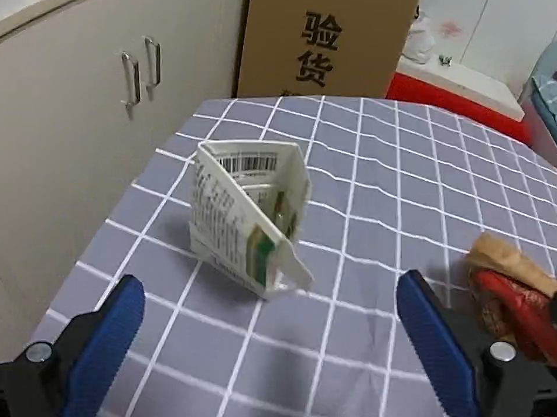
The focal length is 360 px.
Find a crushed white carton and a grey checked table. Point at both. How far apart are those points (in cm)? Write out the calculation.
Crushed white carton: pixel (246, 220), depth ≈ 13.9 cm
Grey checked table: pixel (325, 405), depth ≈ 14.6 cm
Offset in the image plane ≈ 9.8 cm
Depth offset = 14.6 - 13.9 = 0.7 cm
Total distance = √(offset in the image plane² + depth offset²) = √(9.8² + 0.7²) = 9.8 cm
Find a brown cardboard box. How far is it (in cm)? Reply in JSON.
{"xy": [328, 10], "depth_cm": 86.9}
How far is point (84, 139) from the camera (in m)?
0.49
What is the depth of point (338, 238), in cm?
22.2
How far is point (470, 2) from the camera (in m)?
1.28
